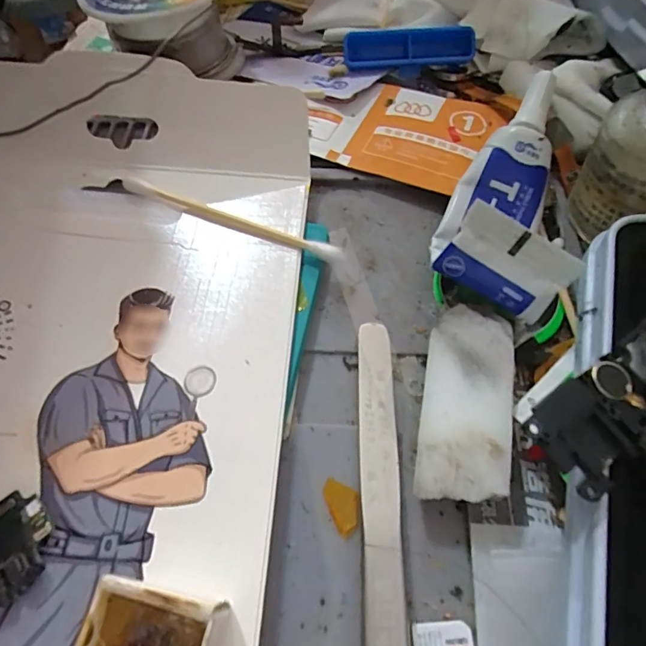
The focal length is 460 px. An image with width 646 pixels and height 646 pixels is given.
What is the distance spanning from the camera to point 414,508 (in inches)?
4.40

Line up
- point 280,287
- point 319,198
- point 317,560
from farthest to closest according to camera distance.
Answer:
point 319,198, point 280,287, point 317,560

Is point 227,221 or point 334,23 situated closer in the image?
point 227,221

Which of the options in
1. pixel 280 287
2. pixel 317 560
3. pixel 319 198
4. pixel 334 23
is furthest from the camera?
pixel 334 23

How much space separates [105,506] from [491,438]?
0.280 feet

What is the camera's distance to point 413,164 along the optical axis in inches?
6.00

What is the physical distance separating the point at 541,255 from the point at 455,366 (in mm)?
33

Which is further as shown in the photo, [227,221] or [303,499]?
[227,221]

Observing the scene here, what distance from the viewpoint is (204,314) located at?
0.414 feet

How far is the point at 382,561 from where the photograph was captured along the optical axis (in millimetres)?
100

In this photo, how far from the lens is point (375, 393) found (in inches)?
4.75

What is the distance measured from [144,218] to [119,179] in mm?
17

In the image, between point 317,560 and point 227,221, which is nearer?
point 317,560

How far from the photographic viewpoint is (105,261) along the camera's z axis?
0.134 meters

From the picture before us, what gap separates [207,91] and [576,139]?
121mm

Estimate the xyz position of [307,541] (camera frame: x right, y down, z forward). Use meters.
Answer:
(-0.003, 0.049, 0.109)

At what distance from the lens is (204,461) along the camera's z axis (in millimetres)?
108

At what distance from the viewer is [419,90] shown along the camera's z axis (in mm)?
174

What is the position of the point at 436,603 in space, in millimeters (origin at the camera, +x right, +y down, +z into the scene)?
(25, 61, 104)

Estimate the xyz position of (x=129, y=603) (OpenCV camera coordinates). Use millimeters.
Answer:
(-34, 49, 87)

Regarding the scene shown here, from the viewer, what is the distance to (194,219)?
0.140 m

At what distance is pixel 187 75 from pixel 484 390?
129mm

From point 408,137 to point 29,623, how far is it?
163 mm
